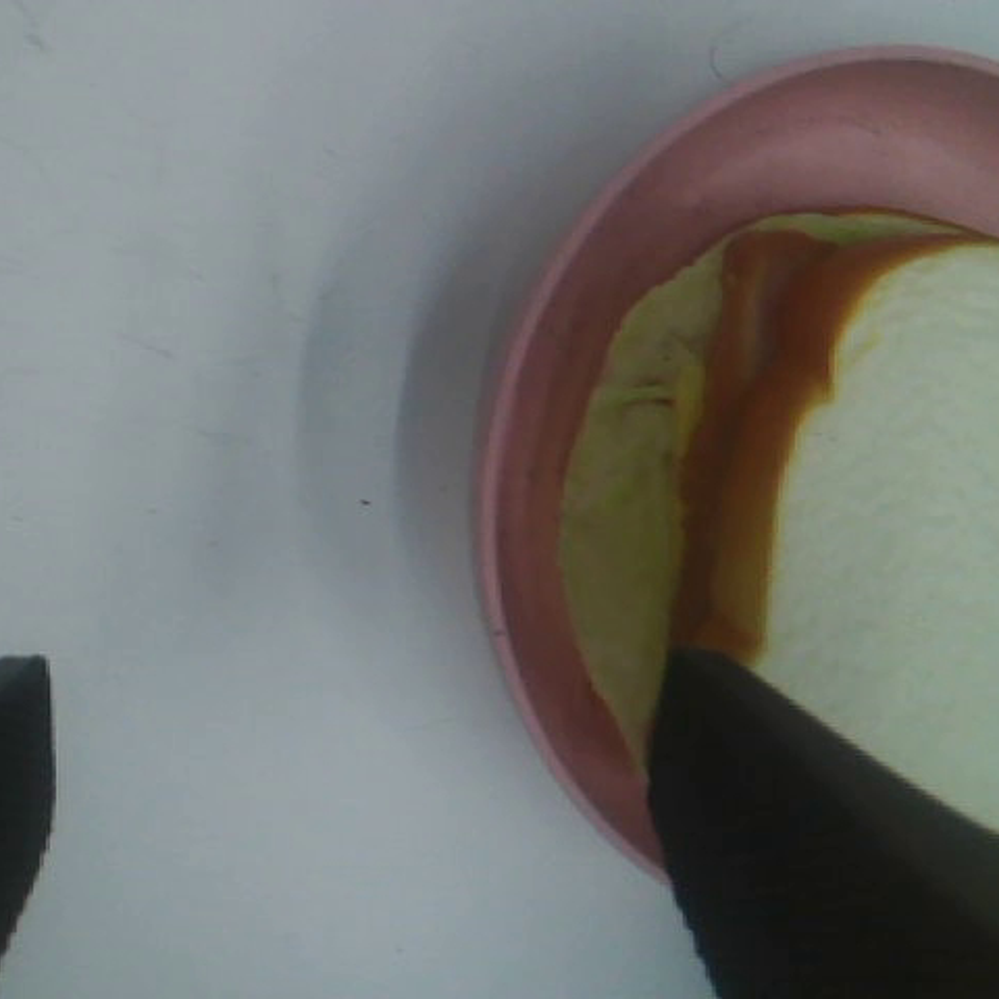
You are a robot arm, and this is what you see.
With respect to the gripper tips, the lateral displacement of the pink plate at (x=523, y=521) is 4.3 centimetres to the right.
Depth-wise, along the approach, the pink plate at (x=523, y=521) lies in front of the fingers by 12.5 centimetres.
